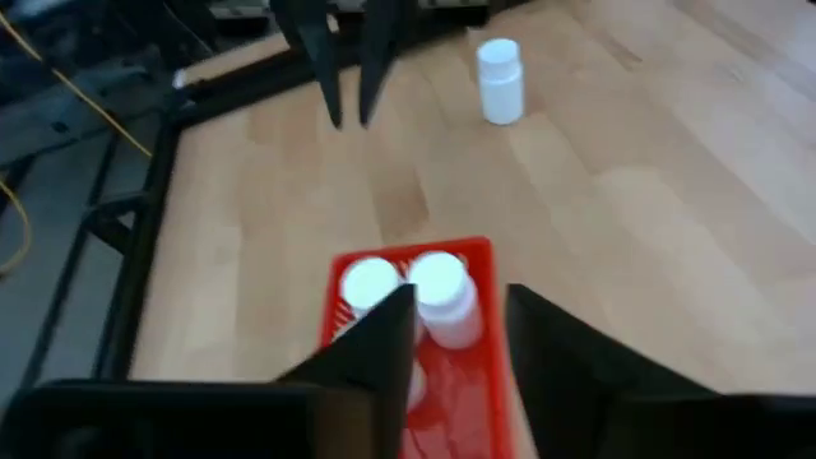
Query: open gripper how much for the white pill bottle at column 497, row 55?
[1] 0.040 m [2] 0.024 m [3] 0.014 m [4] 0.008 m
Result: [1] 0.040 m
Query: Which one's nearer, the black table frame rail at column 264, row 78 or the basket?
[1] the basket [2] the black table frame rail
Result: [1] the basket
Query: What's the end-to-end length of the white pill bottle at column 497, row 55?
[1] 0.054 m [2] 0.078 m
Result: [2] 0.078 m
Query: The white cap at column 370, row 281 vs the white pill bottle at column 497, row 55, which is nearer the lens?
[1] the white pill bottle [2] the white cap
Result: [2] the white cap
